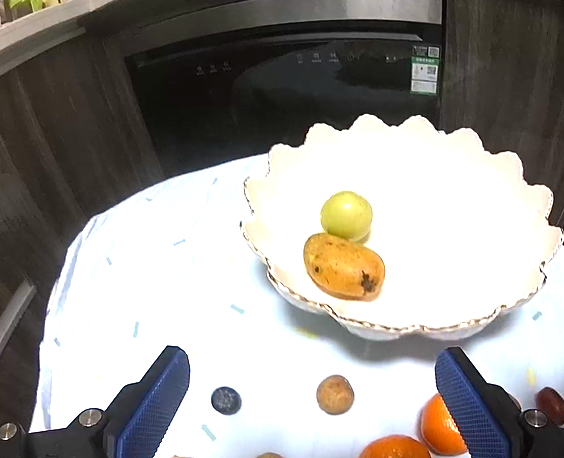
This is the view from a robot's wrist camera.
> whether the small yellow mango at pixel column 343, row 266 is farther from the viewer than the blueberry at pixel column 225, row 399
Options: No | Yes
Yes
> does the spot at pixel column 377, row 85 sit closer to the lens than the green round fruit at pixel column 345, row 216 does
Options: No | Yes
No
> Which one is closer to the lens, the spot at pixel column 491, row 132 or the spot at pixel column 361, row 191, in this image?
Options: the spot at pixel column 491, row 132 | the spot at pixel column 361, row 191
the spot at pixel column 361, row 191
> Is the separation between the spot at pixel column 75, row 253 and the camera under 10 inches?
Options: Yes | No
No
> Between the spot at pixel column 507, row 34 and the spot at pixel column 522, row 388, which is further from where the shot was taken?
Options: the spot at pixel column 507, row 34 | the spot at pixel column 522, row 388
the spot at pixel column 507, row 34
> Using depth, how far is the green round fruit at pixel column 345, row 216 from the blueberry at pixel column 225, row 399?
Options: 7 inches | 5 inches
7 inches
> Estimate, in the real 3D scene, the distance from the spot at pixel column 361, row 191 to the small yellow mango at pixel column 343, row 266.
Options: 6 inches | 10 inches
6 inches
